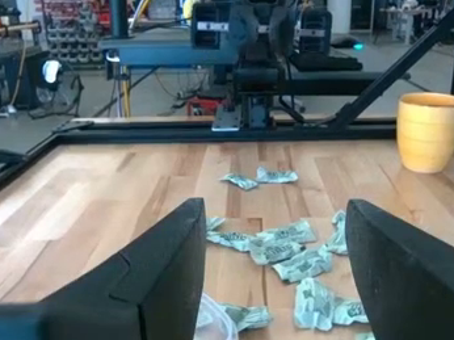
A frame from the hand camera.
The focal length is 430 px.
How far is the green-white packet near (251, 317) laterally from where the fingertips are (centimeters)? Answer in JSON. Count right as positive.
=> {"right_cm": -0.2}
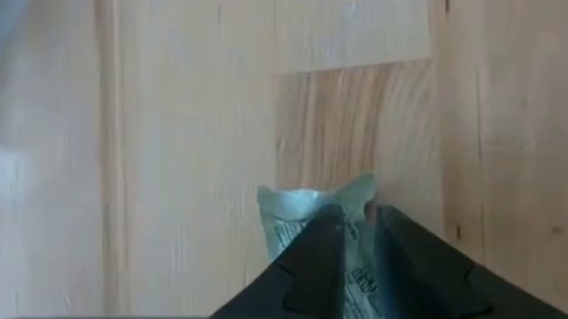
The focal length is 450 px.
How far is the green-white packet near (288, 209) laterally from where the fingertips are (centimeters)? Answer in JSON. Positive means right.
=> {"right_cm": -1.8}
